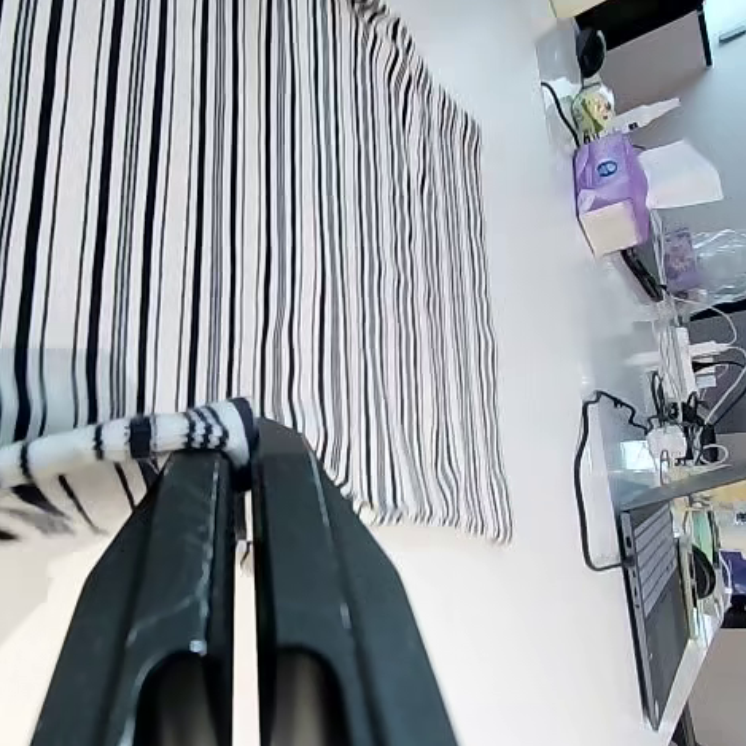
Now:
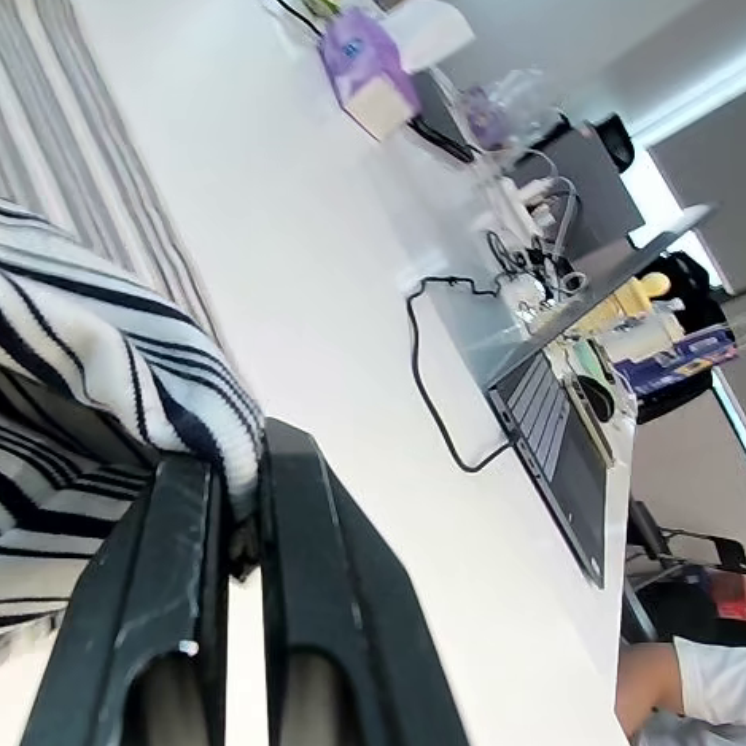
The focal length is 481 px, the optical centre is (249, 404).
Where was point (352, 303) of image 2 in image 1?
[547, 386]
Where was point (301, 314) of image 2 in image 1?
[514, 378]
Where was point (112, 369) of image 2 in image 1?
moved
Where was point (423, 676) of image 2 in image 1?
on the gripper
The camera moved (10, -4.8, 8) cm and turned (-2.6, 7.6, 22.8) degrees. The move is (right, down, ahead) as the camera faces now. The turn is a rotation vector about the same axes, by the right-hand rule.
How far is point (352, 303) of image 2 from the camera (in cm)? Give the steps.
In image 1: (547, 386)
Lens distortion: small
With the camera's turn undone = (547, 386) rotated by (2.6, -7.6, -22.8) degrees = (436, 271)
Shift in x = 436 - 352 = 84 px
Pixels from centre = 436 - 249 = 187 px
Depth = (focal length * move right - pixels from centre * move ahead) / shift = (481 * 10 - 187 * 8) / 84 = (4810 - 1496) / 84 = 3314 / 84 = 39.5 cm
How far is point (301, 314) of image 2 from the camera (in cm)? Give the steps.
In image 1: (514, 378)
Lens distortion: small
With the camera's turn undone = (514, 378) rotated by (2.6, -7.6, -22.8) degrees = (407, 275)
Shift in x = 407 - 301 = 106 px
Pixels from centre = 407 - 249 = 158 px
Depth = (focal length * move right - pixels from centre * move ahead) / shift = (481 * 10 - 158 * 8) / 106 = (4810 - 1264) / 106 = 3546 / 106 = 33.5 cm
